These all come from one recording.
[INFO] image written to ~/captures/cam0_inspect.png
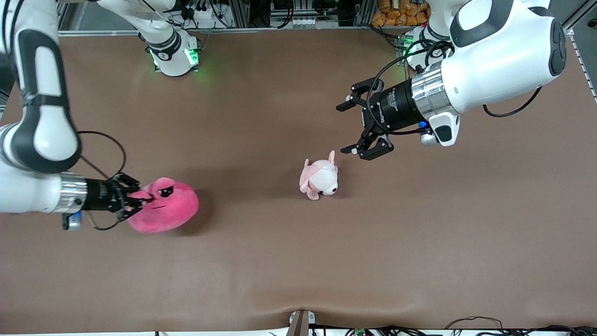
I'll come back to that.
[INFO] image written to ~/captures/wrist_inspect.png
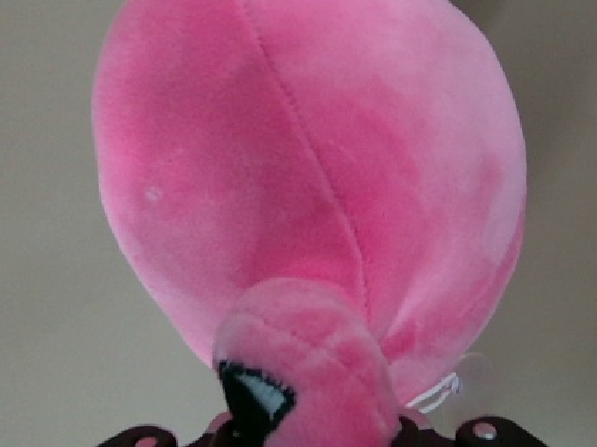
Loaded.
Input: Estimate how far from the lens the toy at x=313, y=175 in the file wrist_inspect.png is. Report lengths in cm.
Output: Around 14.1 centimeters.
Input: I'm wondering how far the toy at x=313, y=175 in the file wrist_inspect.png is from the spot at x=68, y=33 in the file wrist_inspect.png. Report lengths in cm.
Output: Close to 25.5 centimeters.
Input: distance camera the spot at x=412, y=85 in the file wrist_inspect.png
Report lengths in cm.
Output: The depth is 15.1 centimeters.
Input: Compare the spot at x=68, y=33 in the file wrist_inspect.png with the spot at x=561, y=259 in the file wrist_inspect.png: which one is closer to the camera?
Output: The spot at x=68, y=33 in the file wrist_inspect.png sits closer.
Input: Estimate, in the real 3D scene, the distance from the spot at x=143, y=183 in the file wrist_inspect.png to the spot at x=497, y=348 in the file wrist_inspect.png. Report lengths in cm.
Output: My estimate is 43.7 centimeters.
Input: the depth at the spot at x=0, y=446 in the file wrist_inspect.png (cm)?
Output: It's 63.1 centimeters away.
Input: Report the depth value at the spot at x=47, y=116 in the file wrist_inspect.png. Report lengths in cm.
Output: About 36.9 centimeters from the camera.
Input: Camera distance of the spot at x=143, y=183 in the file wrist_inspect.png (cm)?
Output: I'd estimate 15.6 centimeters.
